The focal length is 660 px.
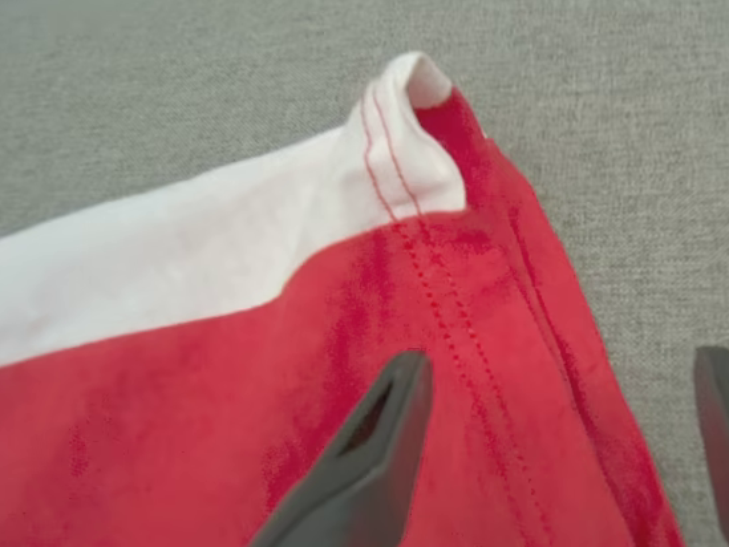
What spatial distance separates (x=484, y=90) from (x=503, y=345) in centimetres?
8.0

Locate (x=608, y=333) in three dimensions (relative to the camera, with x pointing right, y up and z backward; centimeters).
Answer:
(5.0, -1.3, -13.1)

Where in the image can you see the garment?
[85, 479]

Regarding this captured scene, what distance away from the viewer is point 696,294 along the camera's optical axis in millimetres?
127

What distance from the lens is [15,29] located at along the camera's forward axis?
0.952 ft

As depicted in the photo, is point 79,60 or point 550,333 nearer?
point 550,333

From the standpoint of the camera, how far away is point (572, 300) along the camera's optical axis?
13.4 cm

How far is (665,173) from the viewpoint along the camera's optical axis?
145 mm

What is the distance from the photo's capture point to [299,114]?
19.7 centimetres

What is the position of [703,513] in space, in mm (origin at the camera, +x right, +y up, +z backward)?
(60, -44, -107)

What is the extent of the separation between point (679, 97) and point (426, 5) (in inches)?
3.42

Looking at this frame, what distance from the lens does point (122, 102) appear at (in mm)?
229

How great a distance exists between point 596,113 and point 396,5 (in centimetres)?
8.2

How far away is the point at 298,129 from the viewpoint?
19.3 centimetres

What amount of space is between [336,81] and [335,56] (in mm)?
12

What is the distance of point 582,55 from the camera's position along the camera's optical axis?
0.17 m
